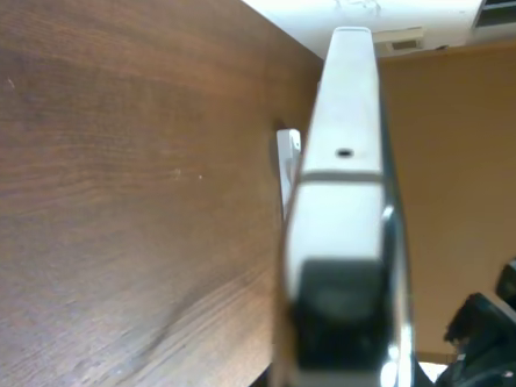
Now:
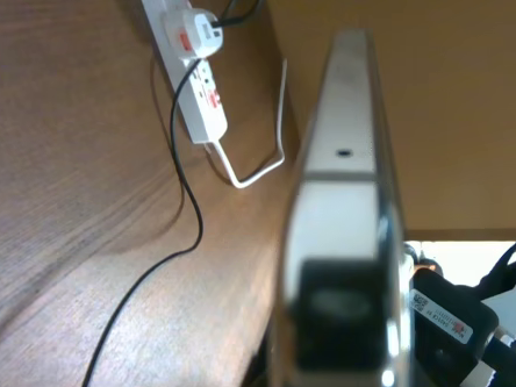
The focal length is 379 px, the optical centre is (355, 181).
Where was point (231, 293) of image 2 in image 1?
hidden
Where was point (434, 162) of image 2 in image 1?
[455, 289]
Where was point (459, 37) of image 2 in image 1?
[477, 192]
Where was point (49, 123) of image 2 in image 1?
[235, 217]
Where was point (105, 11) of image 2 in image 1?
[265, 158]
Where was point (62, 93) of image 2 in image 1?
[242, 201]
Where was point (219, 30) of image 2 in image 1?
hidden
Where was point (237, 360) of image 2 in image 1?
out of view
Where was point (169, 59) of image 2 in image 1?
[286, 188]
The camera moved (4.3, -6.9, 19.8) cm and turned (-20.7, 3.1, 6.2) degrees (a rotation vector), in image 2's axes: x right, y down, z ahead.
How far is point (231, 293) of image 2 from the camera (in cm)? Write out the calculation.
Match in image 1: hidden, so can't triangulate
Depth by eye ~ 52.6 cm
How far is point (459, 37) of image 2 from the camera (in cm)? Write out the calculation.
Match in image 1: (477, 192)
Lens distortion: small
Without the rotation = (477, 192) rotated by (20.7, -3.1, -6.2) degrees = (454, 38)
Disparity in x = 454 - 459 = -5 px, too small to triangulate
Depth by eye ~ 72.1 cm
